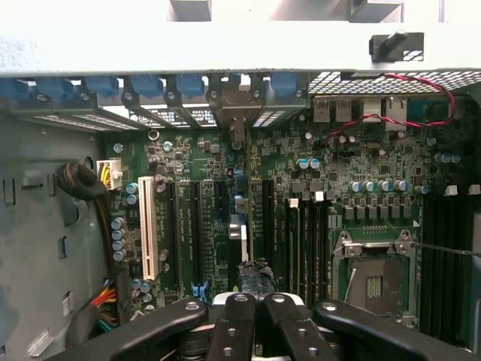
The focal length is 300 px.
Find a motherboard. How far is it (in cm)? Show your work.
Pixel: (306, 204)
Opposite edges: (111, 207), (422, 214)
Span in the image = sqrt((422 - 111)^2 + (214 - 207)^2) = 311 px
True span: about 27.4 cm
Depth = focal length * true span / span in the image = 300 * 27.4 / 311 = 26.4 cm
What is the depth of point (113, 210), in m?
0.253
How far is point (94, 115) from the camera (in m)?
0.159
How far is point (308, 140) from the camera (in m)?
0.252
